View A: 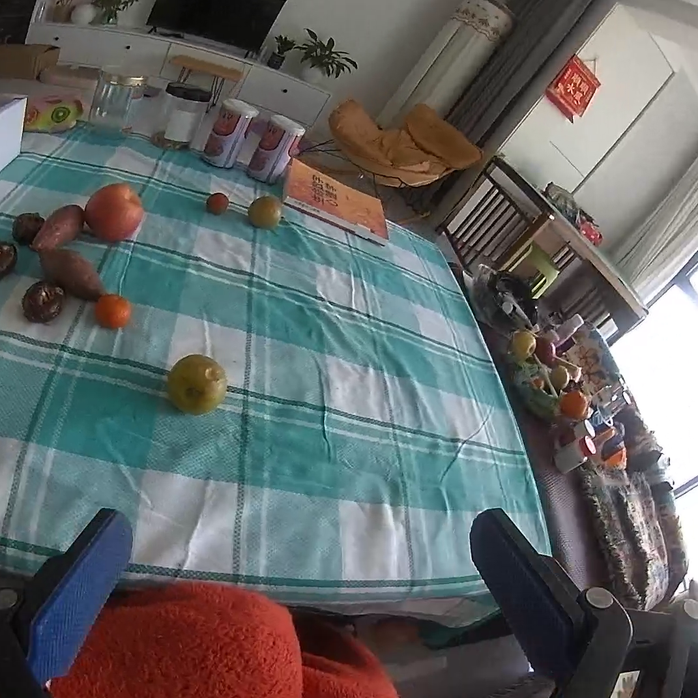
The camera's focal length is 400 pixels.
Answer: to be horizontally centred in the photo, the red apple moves right.
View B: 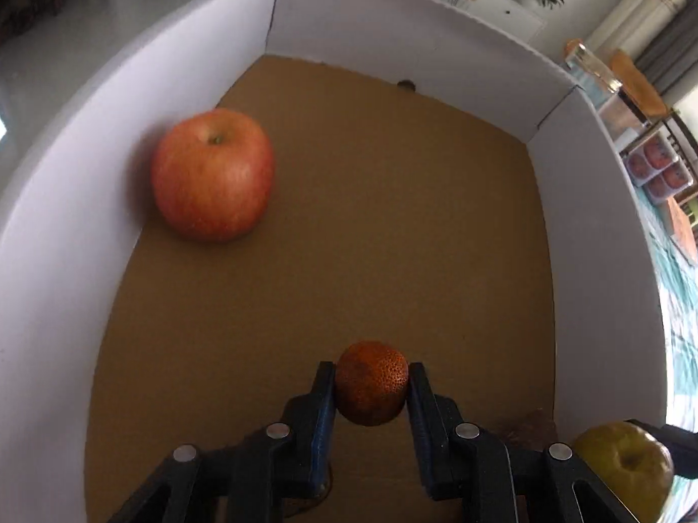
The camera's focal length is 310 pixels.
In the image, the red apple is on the left.
